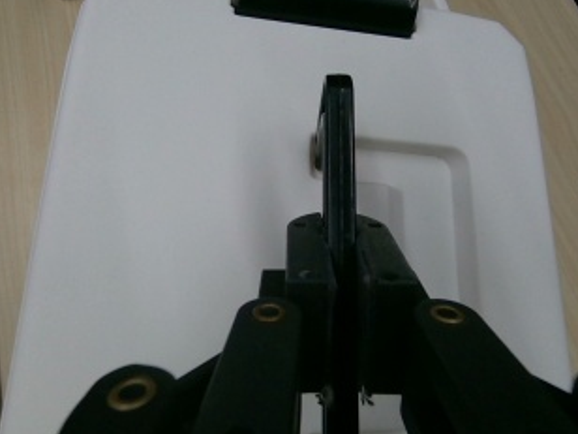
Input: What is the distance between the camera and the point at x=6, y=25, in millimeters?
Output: 364 mm.
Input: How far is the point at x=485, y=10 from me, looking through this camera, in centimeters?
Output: Depth: 42.8 cm.
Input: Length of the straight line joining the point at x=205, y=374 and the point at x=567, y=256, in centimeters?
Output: approx 38.0 cm
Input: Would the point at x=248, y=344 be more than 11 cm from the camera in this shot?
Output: no
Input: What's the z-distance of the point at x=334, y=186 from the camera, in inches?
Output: Looks like 3.7 in.
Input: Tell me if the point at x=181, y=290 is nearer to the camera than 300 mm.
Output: yes
